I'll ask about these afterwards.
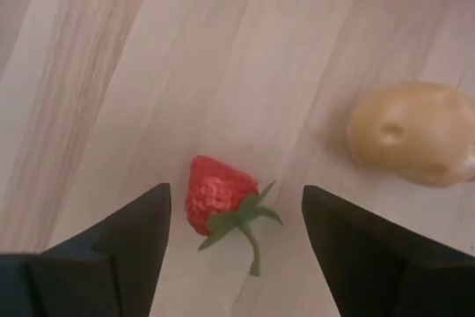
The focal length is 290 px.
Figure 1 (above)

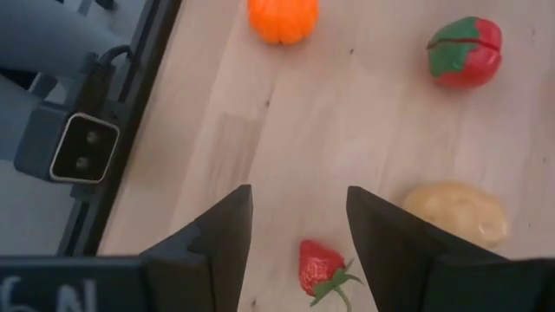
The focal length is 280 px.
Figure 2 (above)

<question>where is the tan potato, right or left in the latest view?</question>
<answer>right</answer>
